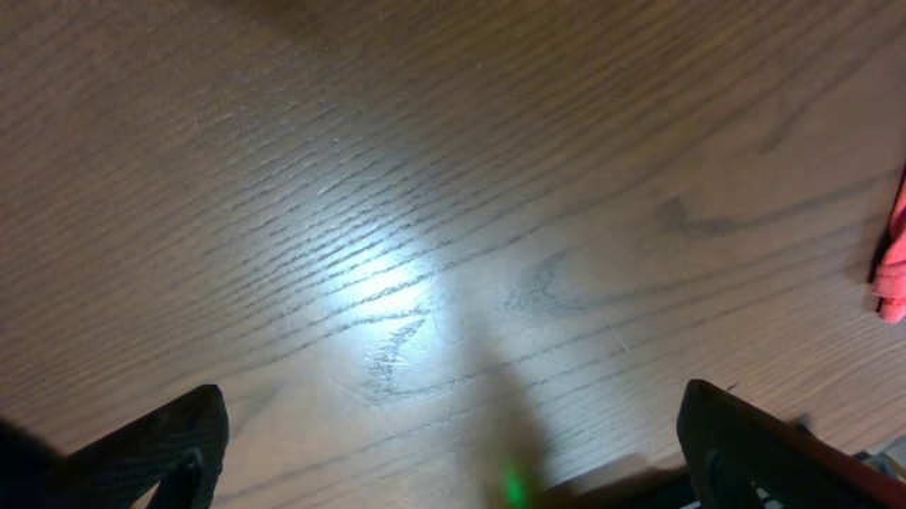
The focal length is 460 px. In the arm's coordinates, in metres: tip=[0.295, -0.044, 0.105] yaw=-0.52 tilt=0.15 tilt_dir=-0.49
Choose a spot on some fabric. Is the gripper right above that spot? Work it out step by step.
Fabric: at (888, 289)
Where the gripper would land: (409, 222)
Error right in the picture ≈ 0.255 m
Error up in the picture ≈ -0.047 m
Picture right, in the arm's axes = (cos(yaw), sin(yaw)) = (cos(-0.52), sin(-0.52)) = (0.868, -0.497)
Picture up, in the arm's axes = (-sin(yaw), cos(yaw)) = (0.497, 0.868)
Move = error right × picture right + error up × picture up = 0.255 × (0.868, -0.497) + (-0.047) × (0.497, 0.868) = (0.198, -0.168) m
New position = tip + move = (0.295, -0.044) + (0.198, -0.168) = (0.493, -0.212) m
Length of the move = √(0.198² + (-0.168)²) = 0.260 m
Lined up (within 0.02 m)? 0.260 ≥ 0.02, so no
